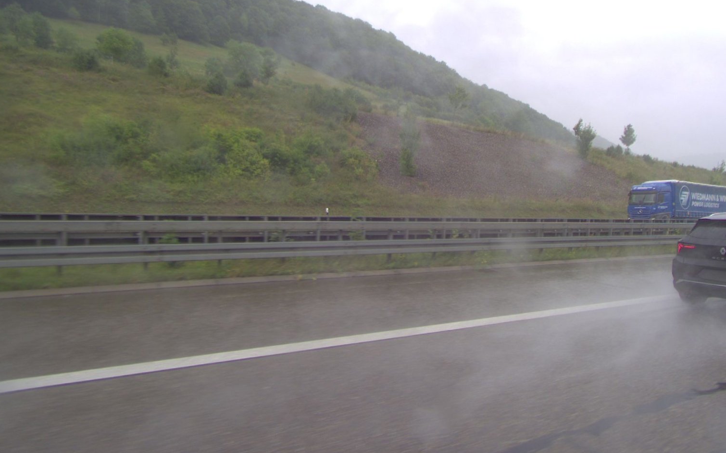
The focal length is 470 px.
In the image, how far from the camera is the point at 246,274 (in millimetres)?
9793

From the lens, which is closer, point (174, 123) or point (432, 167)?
point (174, 123)

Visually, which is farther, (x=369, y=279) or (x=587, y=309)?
(x=369, y=279)

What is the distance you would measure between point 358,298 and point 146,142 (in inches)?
1128

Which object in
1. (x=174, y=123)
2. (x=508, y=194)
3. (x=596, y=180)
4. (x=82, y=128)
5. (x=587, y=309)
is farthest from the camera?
(x=596, y=180)

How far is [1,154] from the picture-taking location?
2937 centimetres

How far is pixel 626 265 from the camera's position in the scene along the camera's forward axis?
6.26 meters

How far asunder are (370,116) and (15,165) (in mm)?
36889

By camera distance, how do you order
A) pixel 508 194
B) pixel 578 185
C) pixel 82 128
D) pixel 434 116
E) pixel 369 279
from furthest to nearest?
pixel 434 116 → pixel 578 185 → pixel 508 194 → pixel 82 128 → pixel 369 279

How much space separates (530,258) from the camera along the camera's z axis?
43.7 feet

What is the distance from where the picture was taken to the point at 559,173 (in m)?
58.7

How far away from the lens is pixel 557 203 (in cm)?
4736

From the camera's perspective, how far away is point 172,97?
150 feet

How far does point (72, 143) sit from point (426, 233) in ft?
91.1

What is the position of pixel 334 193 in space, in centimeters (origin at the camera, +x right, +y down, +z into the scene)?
(-205, -238, 3585)

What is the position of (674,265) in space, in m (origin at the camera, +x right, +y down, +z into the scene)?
(4.07, 0.49, 5.91)

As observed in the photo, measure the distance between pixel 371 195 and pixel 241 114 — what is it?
17314 millimetres

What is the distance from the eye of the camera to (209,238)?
11318mm

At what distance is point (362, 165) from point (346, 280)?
102 feet

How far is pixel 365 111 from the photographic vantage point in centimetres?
5917

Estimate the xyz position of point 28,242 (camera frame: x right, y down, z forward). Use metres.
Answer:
(-5.50, 0.24, 8.31)

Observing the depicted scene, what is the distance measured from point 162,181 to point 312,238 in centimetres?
2247

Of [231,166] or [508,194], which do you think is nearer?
[231,166]
